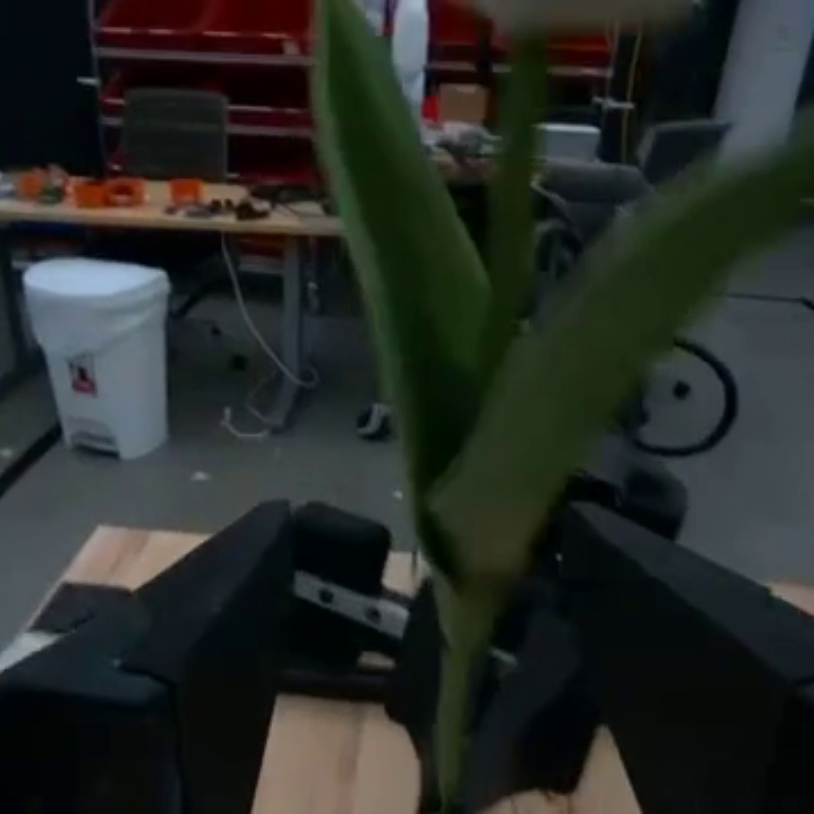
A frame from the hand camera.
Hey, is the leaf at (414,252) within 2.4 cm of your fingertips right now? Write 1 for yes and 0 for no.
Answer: 0
